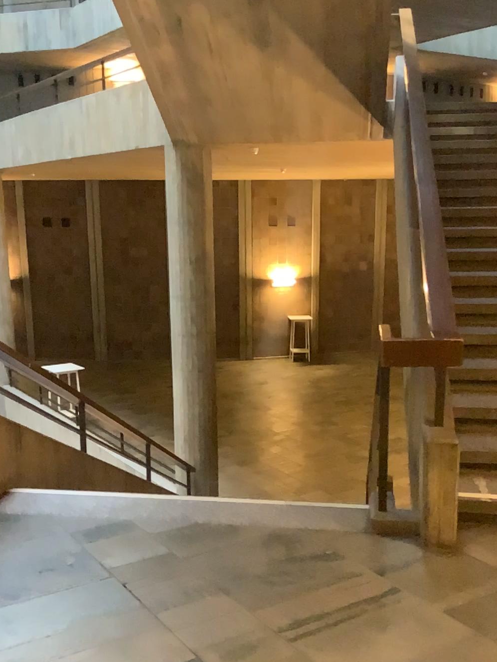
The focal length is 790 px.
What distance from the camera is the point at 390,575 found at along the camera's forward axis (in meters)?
3.19

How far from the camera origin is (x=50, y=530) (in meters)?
3.63

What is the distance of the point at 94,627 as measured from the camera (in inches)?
109

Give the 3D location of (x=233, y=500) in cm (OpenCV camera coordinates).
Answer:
(-8, 89, 409)

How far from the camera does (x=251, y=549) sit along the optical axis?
3466 mm

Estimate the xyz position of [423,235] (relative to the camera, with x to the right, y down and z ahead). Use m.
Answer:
(0.89, -0.48, 4.06)

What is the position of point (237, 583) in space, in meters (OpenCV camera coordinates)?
(-0.05, 1.01, 3.13)

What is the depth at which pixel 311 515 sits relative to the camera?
385cm

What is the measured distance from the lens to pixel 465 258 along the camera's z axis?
502cm

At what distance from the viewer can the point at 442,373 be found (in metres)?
3.50

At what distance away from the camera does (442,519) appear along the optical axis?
134 inches

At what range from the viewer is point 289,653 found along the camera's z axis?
262cm
